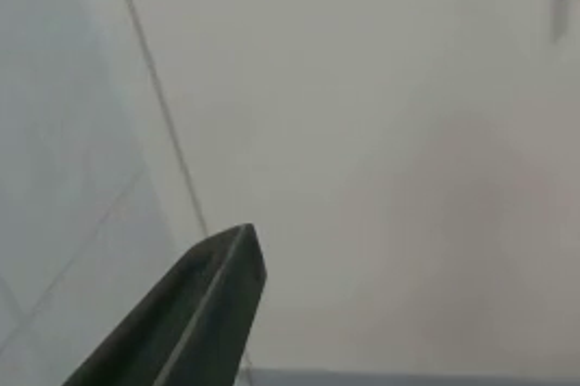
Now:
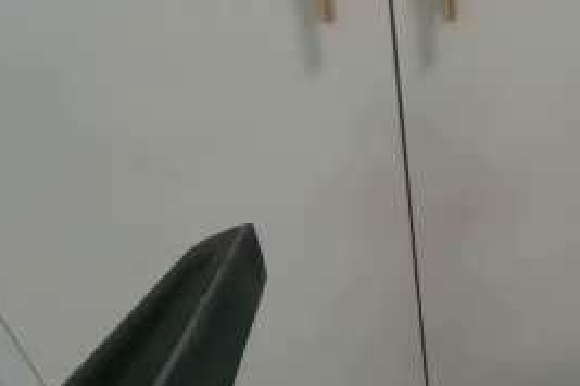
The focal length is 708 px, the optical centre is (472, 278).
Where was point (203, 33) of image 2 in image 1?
[469, 1]
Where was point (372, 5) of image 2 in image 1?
out of view
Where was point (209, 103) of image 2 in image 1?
[459, 66]
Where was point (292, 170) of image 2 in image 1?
[519, 133]
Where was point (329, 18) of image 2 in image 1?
out of view
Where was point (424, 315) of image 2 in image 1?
out of view
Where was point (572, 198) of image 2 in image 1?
out of view
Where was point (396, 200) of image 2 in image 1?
out of view
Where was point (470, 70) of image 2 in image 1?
out of view
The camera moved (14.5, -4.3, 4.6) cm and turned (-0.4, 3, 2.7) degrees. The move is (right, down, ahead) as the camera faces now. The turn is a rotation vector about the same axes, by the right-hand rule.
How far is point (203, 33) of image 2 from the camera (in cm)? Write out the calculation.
In image 1: (469, 1)
Lens distortion: small
With the camera's turn undone = (469, 1) rotated by (0.4, -3, -2.7) degrees = (419, -4)
Disparity in x = 419 - 203 = 216 px
Pixels from centre = 419 - 472 = -53 px
Depth = (focal length * move right - pixels from centre * move ahead) / disparity = (708 * 14.5 - (-53) * 4.6) / 216 = (10266 - (-243.8)) / 216 = 10509.8 / 216 = 48.7 cm
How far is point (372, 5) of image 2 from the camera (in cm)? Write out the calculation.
In image 1: out of view, so can't triangulate
Estimated depth: about 47.2 cm
